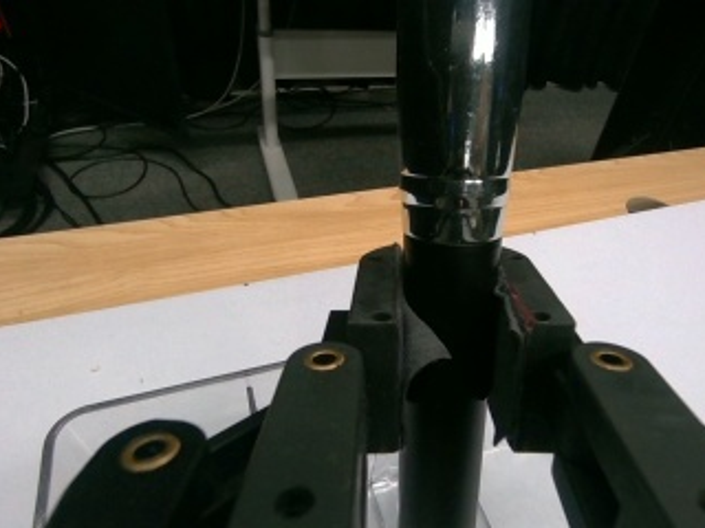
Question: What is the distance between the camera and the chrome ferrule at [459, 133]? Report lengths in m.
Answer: 0.075m.

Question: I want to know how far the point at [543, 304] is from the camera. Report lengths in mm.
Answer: 80mm.

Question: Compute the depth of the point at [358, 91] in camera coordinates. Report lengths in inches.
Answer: 78.9in.

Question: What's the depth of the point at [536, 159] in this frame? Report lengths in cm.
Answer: 178.9cm.

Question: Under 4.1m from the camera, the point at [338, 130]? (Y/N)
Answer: Y.

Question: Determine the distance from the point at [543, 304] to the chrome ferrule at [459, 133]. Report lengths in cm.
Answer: 3.2cm.

